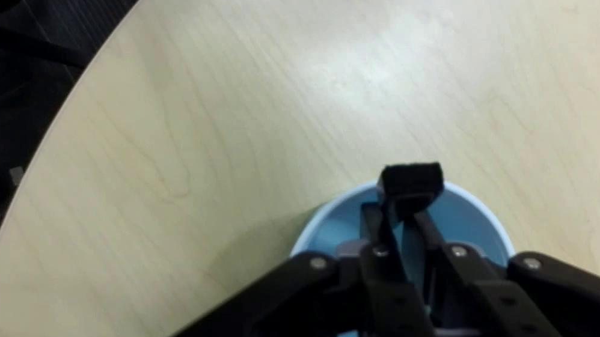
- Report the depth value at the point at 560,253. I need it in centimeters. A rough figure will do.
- About 31 centimeters.
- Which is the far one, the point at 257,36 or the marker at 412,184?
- The point at 257,36 is farther.
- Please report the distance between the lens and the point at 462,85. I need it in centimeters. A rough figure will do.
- It's about 30 centimeters away.
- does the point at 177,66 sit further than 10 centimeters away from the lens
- Yes
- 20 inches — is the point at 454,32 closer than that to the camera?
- Yes
